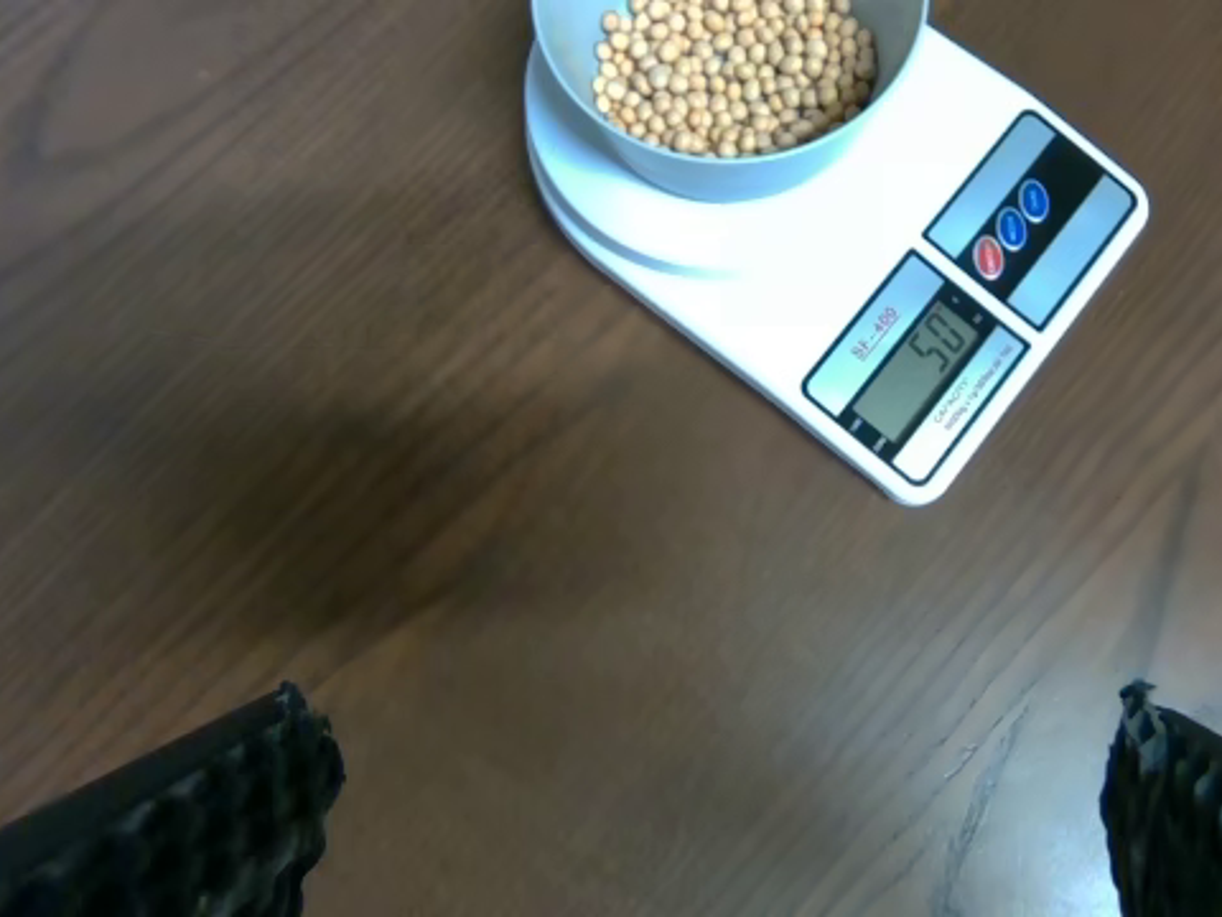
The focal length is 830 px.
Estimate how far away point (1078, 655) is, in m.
0.29
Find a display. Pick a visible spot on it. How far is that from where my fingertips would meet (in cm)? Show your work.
Where the fingertips would meet: pixel (717, 752), depth ≈ 9.5 cm
Display: pixel (927, 360), depth ≈ 29.2 cm
Ahead = object depth - fingertip depth = 29.2 - 9.5 = 19.7 cm
Right of the fingertips ≈ 7.2 cm
Down from the fingertips ≈ -6.9 cm
Distance = sqrt(ahead^2 + right^2 + down^2) = sqrt(19.7^2 + 7.2^2 + (-6.9)^2) = 22.1 cm
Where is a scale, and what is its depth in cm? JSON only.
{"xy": [882, 289], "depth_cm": 29.4}
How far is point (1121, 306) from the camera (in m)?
0.32
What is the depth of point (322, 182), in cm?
32.9
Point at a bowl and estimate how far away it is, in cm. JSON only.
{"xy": [696, 177], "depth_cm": 25.3}
